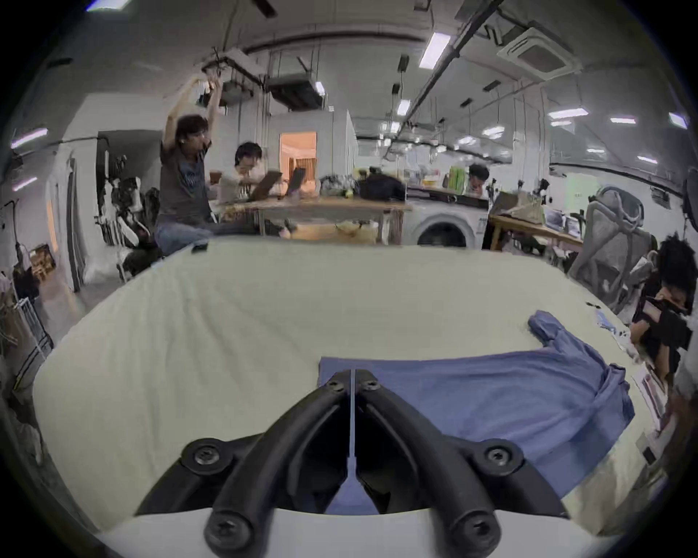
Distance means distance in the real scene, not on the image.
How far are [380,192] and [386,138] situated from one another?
22.973 ft

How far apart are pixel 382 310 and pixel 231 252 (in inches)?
24.78

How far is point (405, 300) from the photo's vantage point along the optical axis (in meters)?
0.47

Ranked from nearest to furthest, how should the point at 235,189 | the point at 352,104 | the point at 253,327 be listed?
the point at 253,327 → the point at 235,189 → the point at 352,104

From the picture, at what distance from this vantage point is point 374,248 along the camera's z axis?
33.48 inches

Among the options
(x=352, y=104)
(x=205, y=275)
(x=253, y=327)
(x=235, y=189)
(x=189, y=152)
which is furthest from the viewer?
(x=352, y=104)

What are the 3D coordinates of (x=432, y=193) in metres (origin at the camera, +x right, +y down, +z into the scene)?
(0.490, -0.510, 1.096)

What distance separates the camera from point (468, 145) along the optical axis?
6.05m

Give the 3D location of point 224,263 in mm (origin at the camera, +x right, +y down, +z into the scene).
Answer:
(-421, -53, 618)

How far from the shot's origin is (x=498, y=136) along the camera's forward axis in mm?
4908

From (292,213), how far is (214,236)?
0.45m

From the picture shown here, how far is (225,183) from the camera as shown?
4.021 feet

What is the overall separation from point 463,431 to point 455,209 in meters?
1.22

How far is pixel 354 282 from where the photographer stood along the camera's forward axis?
552 mm

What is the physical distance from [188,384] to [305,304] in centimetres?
28.1

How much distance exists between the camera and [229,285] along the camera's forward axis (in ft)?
1.60

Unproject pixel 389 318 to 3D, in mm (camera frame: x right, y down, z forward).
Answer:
(83, 78, 411)

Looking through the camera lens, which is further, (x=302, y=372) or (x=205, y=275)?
(x=205, y=275)

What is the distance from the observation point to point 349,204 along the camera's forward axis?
3.140 ft

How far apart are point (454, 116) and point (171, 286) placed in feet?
30.08

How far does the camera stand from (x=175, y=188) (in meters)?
0.88

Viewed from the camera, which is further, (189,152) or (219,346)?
(189,152)

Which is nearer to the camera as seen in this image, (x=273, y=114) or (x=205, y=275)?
(x=205, y=275)
